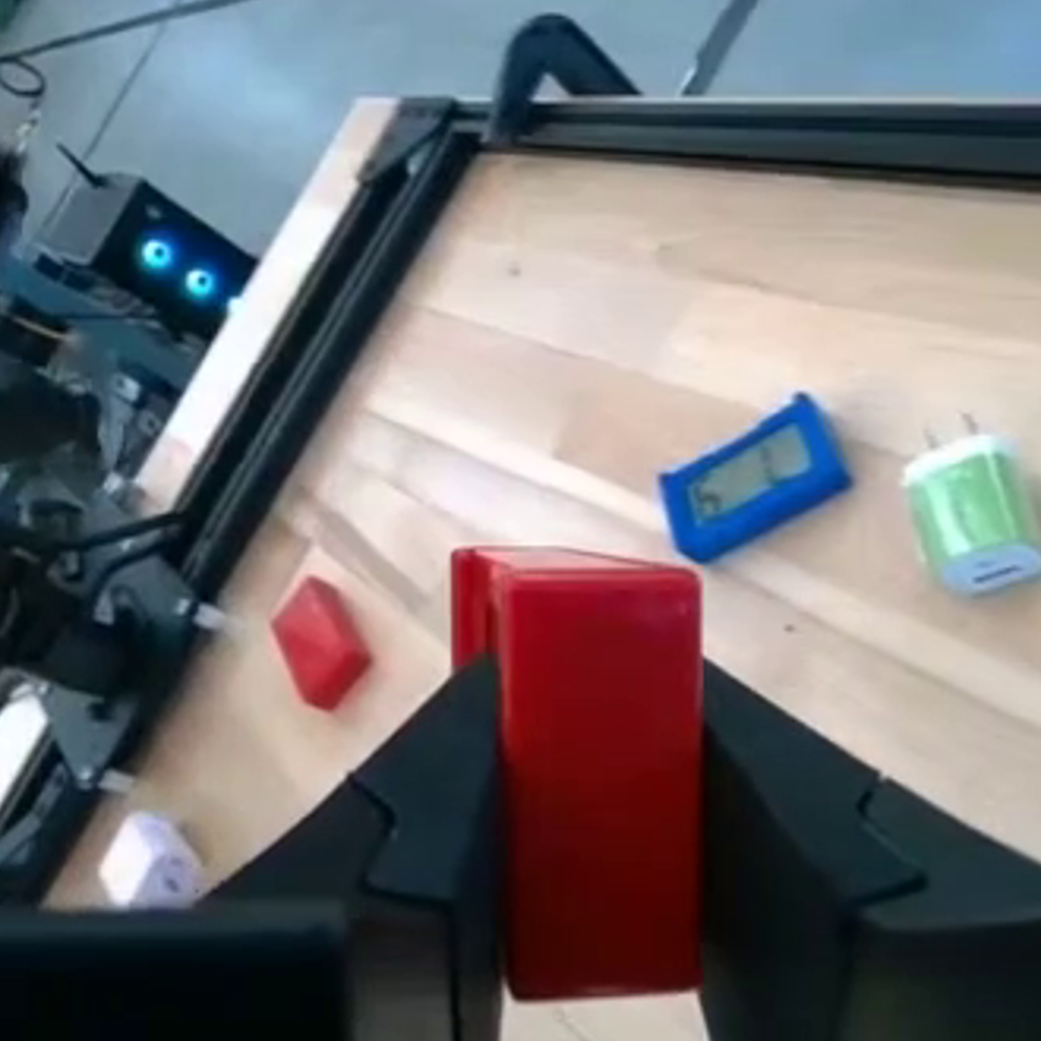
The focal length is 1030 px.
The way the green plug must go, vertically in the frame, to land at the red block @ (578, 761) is down.
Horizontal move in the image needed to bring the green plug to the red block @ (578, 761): left.
